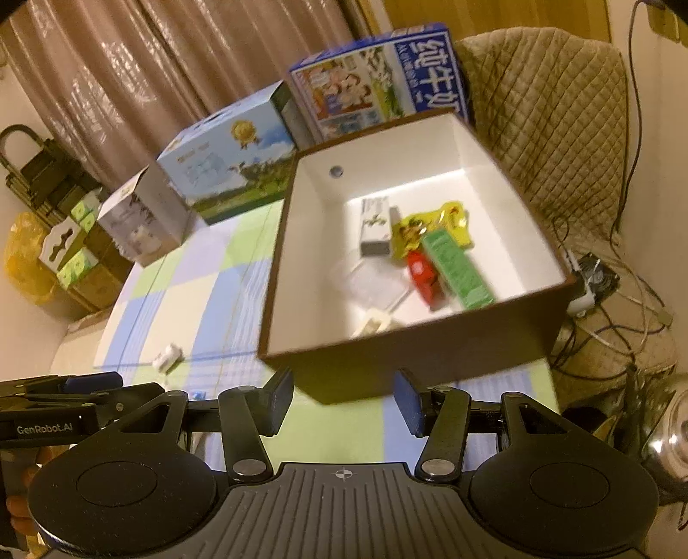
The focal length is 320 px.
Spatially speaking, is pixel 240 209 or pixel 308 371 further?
pixel 240 209

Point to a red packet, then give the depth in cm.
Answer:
[423, 275], 33.4 cm

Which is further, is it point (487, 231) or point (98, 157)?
point (98, 157)

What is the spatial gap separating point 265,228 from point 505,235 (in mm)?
408

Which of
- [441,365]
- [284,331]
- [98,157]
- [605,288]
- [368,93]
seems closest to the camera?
[441,365]

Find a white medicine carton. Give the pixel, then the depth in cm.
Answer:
(375,224), 39.1 cm

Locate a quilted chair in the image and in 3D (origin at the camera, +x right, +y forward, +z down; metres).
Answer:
(550,112), at (0.415, 0.466, -0.372)

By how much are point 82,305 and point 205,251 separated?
1250 millimetres

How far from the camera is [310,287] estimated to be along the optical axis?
0.38 metres

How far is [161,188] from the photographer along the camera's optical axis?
0.65 metres

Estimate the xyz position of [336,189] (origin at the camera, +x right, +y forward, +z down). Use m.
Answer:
(-0.012, 0.504, -0.176)

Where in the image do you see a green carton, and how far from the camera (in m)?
(458, 269), 0.296 m

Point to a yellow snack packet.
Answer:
(430,224)

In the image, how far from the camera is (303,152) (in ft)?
1.47

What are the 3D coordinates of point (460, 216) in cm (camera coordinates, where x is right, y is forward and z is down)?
(15.4, 39.6, -10.8)

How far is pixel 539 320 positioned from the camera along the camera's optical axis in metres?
0.21

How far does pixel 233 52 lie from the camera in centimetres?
105.0

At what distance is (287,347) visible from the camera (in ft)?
0.95

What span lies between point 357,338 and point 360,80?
45.6cm

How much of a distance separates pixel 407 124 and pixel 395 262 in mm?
208

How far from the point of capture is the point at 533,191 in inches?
23.70

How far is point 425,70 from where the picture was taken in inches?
16.28

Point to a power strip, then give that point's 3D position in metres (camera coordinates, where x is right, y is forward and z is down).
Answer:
(589, 293), at (0.505, 0.522, -0.011)
